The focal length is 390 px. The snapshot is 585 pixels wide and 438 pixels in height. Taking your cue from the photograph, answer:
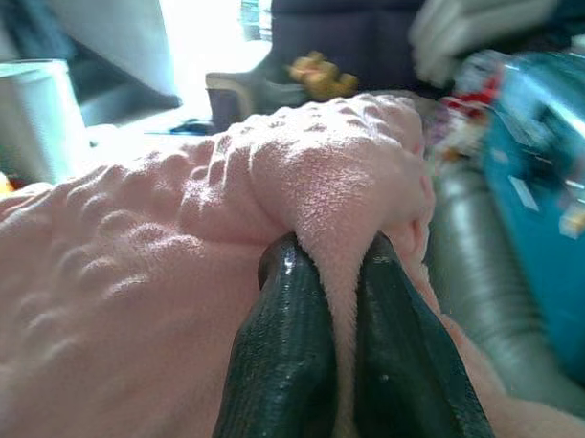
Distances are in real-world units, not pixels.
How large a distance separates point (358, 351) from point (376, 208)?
30mm

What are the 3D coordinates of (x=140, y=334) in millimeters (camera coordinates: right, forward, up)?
(-39, 100, -29)

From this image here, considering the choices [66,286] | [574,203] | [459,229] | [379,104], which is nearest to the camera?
[66,286]

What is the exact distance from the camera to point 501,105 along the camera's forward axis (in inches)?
30.70

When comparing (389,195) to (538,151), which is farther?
(538,151)

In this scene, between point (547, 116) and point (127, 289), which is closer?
point (127, 289)

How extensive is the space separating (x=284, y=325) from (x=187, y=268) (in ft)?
0.178

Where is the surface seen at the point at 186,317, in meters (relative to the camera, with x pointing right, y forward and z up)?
(-0.027, 0.100, -0.025)

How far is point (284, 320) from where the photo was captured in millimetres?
61

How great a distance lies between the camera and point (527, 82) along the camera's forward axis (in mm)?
676

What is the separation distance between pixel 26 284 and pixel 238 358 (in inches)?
3.92

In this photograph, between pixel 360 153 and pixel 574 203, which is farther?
pixel 574 203

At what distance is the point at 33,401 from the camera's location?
0.096 meters

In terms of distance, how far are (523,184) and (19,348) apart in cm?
70.2

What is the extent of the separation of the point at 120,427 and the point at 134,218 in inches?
2.64

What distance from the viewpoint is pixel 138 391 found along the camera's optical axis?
0.092m

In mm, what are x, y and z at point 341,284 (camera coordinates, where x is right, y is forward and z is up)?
(9, 67, -11)

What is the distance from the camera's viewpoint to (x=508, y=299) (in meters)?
0.594

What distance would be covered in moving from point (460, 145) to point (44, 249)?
1023 millimetres

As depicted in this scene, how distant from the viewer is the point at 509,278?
62.4 centimetres

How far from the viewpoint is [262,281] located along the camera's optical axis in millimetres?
80

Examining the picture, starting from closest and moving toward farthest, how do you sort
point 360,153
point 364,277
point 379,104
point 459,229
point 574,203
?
point 364,277
point 360,153
point 379,104
point 574,203
point 459,229

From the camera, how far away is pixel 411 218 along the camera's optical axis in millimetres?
110
